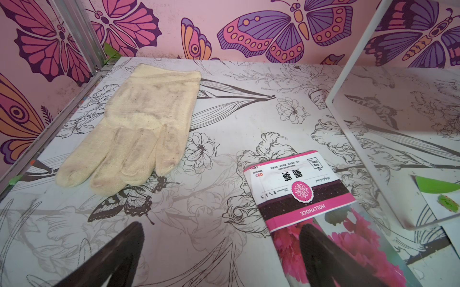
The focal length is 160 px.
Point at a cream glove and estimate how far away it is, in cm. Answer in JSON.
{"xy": [138, 139], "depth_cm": 21.2}
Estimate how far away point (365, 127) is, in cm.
26.1
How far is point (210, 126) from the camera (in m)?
0.249
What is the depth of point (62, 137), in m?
0.224
